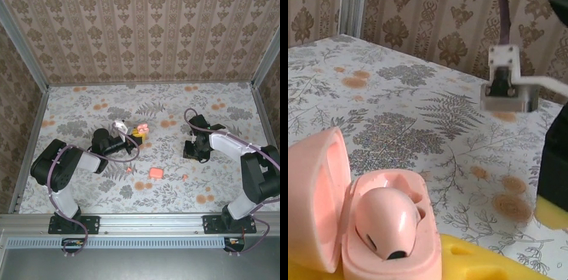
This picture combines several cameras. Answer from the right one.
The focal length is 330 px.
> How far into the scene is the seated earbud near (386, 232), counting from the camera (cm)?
Roughly 6 centimeters from the viewpoint.
